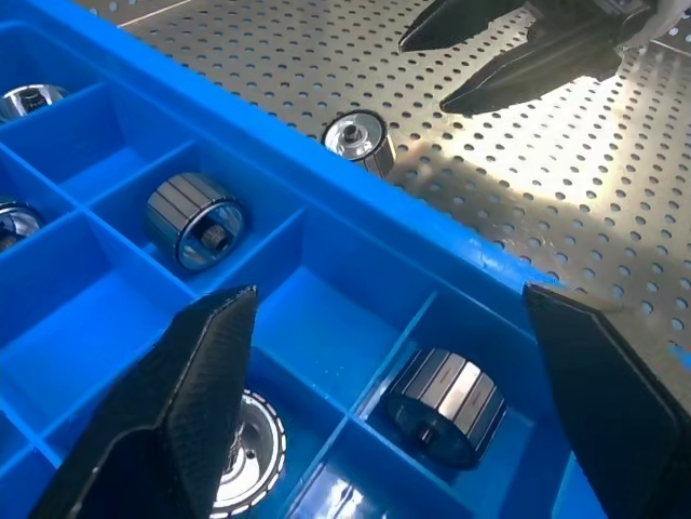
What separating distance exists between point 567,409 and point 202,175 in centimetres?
14.2

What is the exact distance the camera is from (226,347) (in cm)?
8.1

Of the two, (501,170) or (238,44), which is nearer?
(501,170)

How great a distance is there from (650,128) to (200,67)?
323mm

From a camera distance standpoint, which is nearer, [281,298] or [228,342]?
[228,342]

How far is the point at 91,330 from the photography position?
0.503 feet

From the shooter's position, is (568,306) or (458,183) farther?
(458,183)

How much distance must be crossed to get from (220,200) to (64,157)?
0.286ft

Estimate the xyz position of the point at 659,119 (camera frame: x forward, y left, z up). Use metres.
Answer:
(0.312, -0.234, 0.106)

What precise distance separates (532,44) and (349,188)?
0.412ft

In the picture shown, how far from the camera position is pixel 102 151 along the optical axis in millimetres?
198

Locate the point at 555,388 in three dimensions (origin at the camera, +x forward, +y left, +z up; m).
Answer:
(0.086, -0.043, -0.026)

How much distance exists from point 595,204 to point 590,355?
0.206 meters

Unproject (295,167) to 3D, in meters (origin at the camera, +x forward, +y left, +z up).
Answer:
(0.147, 0.018, 0.033)

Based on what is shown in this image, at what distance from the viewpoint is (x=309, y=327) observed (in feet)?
0.538

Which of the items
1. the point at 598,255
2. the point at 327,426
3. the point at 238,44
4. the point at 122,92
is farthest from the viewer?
the point at 238,44

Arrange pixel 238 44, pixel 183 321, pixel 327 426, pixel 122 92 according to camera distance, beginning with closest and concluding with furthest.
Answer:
pixel 183 321, pixel 327 426, pixel 122 92, pixel 238 44

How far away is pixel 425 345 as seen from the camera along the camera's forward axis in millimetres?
159

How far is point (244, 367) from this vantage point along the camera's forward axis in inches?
3.62

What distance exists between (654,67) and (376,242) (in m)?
0.372

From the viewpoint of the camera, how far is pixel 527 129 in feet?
0.927

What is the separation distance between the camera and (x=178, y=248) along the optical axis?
0.155 m

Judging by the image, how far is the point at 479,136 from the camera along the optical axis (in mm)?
271
